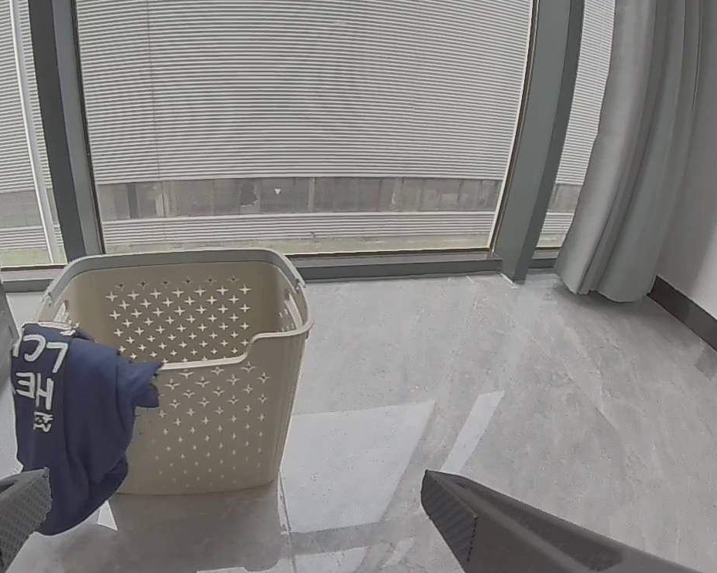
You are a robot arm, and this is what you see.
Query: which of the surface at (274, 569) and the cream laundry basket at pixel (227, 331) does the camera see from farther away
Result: cream laundry basket at pixel (227, 331)
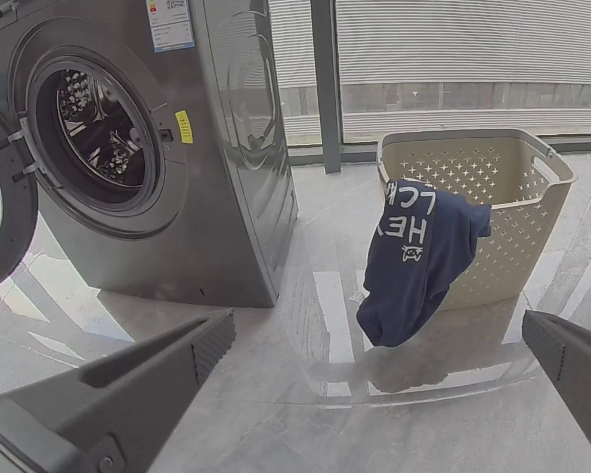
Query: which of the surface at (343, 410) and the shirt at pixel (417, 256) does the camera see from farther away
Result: surface at (343, 410)
